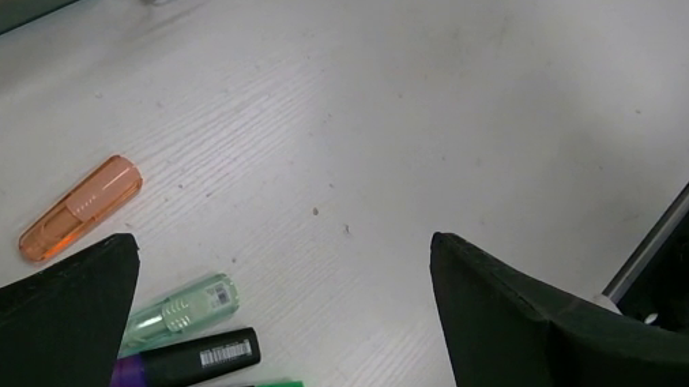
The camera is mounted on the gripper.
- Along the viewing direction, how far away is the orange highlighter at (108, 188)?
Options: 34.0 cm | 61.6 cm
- 34.0 cm
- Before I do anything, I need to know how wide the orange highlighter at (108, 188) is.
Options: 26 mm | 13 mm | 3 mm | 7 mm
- 26 mm
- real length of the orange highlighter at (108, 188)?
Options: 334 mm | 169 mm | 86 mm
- 86 mm
